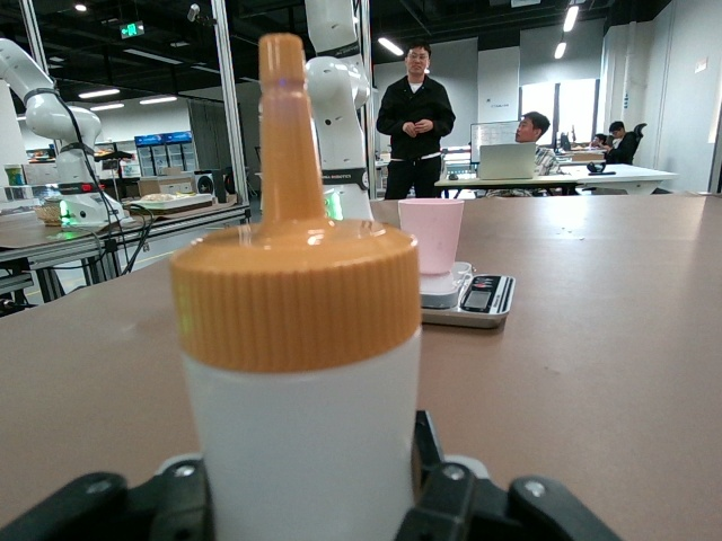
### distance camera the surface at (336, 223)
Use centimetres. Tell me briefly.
In camera coordinates, the surface at (336, 223) has a depth of 9.9 centimetres.

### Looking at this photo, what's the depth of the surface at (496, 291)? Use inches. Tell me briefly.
Seen from the camera, the surface at (496, 291) lies at a depth of 19.6 inches.

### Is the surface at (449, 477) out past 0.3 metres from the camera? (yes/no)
No.

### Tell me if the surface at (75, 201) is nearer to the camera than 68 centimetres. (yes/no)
No.

